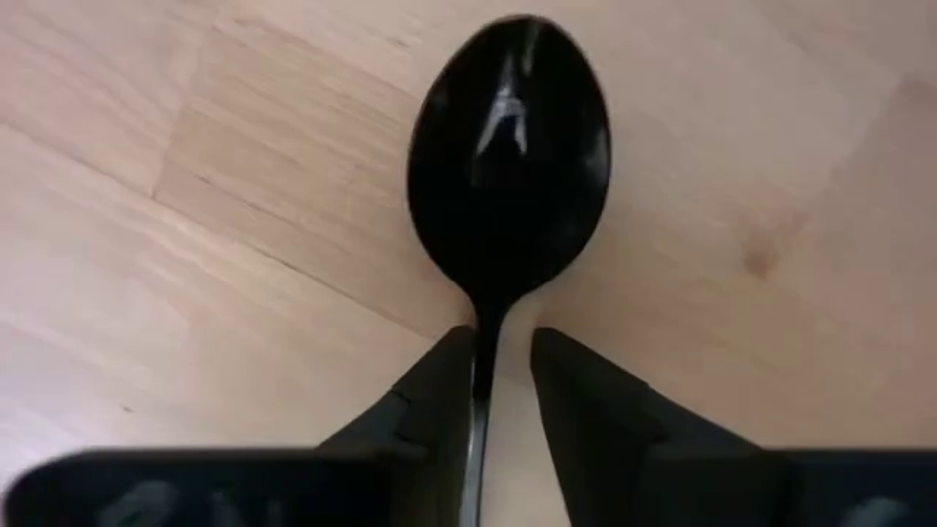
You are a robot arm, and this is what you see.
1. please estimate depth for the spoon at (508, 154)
8.8 cm.
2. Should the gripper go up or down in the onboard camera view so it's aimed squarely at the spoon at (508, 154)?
Up.
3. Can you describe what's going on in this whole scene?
A glossy black spoon lies on a pale wooden surface with visible grain and plank seams. Two dark gripper fingers reach in from the bottom edge, apart from each other, with the spoon's handle running between them. Nothing else is lying on the visible part of the surface.
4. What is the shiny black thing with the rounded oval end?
It is a spoon.
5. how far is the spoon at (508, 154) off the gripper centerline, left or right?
0.3 cm to the left.
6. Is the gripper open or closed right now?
The gripper is open, with a gap between its two fingers.
